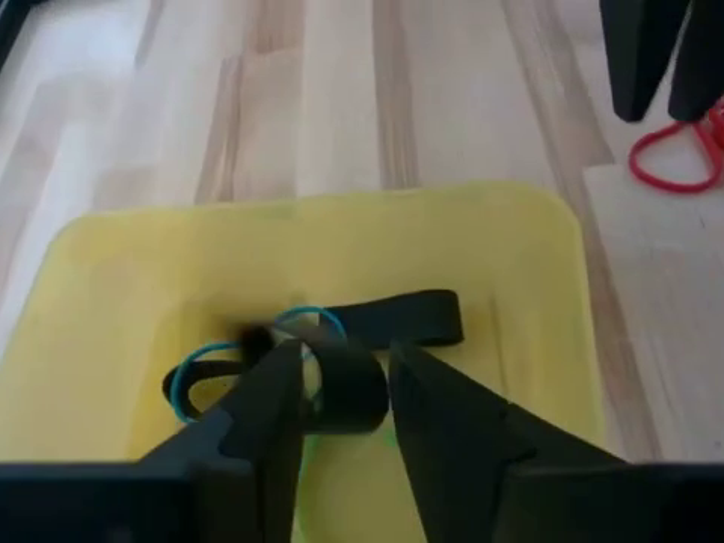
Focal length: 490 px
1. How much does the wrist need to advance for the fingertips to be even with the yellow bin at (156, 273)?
~108 mm
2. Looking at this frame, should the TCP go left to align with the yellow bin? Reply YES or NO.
YES
